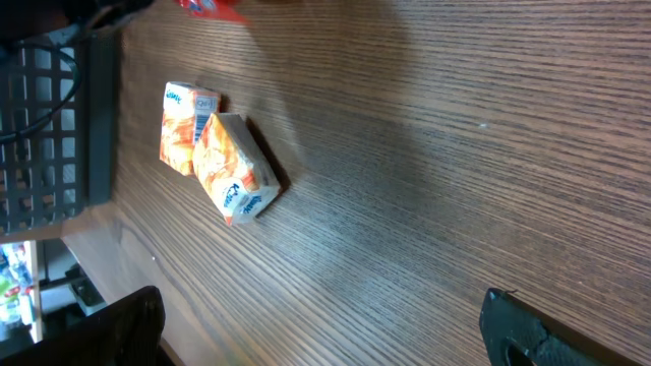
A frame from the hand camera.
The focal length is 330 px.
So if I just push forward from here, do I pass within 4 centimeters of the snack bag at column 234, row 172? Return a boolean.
False
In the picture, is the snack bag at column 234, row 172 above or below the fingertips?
Above
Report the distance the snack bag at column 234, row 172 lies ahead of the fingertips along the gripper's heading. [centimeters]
14.0
